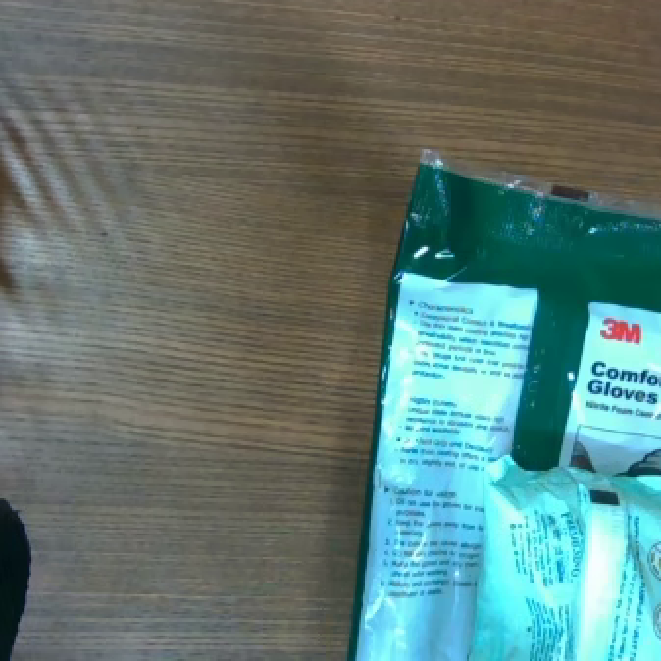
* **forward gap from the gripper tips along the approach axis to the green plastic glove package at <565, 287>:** 14.4 centimetres
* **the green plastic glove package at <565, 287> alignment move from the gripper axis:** right 6.5 centimetres; down 2.4 centimetres
